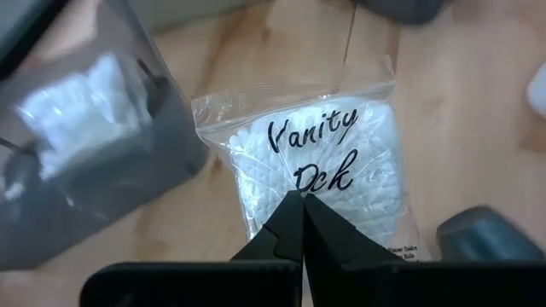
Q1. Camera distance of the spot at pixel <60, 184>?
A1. about 23.4cm

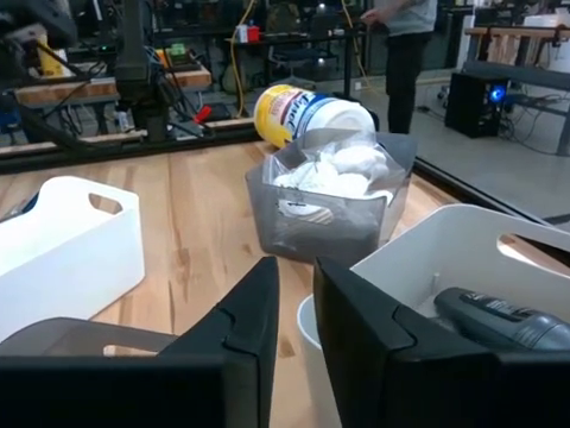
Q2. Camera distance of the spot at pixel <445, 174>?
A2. about 54.0cm

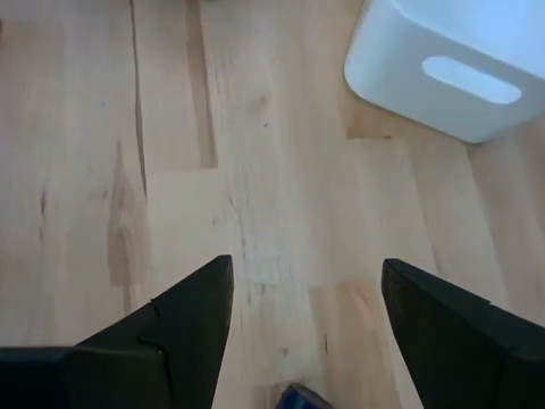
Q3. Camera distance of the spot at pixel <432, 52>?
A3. about 19.4cm

